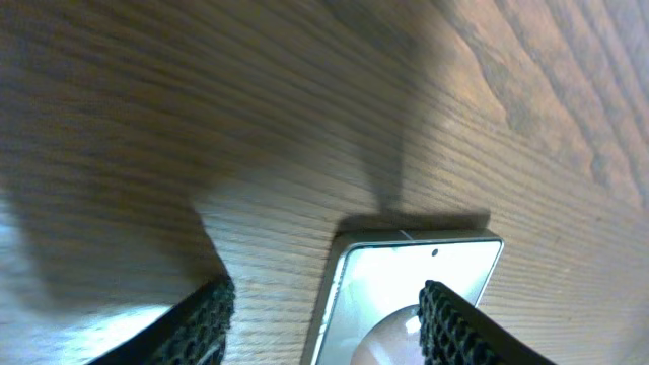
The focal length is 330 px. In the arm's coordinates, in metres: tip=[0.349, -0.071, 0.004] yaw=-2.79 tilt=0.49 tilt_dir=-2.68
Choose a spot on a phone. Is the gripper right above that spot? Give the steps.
Phone: at (381, 265)
Going straight down, the gripper lands at: (303, 271)
Offset right in the picture ≈ 0.024 m
Offset up in the picture ≈ 0.001 m
Picture right, in the arm's axes = (cos(yaw), sin(yaw)) = (cos(-2.79), sin(-2.79)) = (-0.939, -0.344)
Picture up, in the arm's axes = (-sin(yaw), cos(yaw)) = (0.344, -0.939)
Move = offset right × picture right + offset up × picture up = 0.024 × (-0.939, -0.344) + 0.001 × (0.344, -0.939) = (-0.022, -0.009) m
New position = tip + move = (0.349, -0.071) + (-0.022, -0.009) = (0.327, -0.080) m
Length of the move = √((-0.022)² + (-0.009)²) = 0.024 m
Lined up (within 0.02 m)? 0.024 ≥ 0.02, so no
